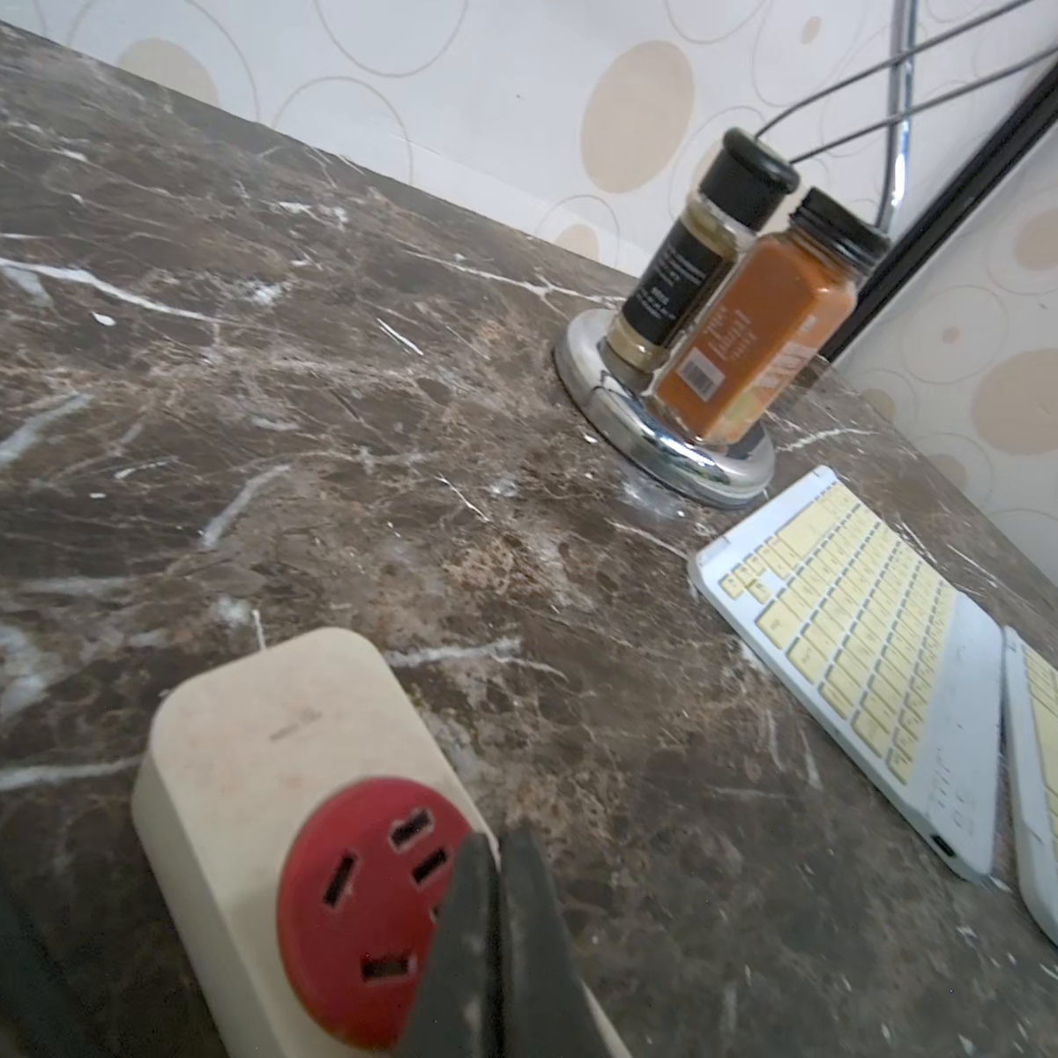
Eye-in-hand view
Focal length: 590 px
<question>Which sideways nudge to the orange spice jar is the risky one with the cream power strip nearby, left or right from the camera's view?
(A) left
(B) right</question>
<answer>(A)</answer>
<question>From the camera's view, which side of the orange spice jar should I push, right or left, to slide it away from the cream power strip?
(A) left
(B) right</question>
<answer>(A)</answer>
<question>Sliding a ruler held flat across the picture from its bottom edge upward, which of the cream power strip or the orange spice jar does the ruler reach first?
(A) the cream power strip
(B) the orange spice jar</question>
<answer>(A)</answer>
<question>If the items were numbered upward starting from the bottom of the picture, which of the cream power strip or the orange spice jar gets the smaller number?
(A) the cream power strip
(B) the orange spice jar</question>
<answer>(A)</answer>
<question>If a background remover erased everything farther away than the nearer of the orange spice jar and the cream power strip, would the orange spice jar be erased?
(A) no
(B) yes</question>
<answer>(B)</answer>
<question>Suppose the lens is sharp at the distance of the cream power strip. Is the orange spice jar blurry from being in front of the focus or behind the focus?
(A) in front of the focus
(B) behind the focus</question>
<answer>(B)</answer>
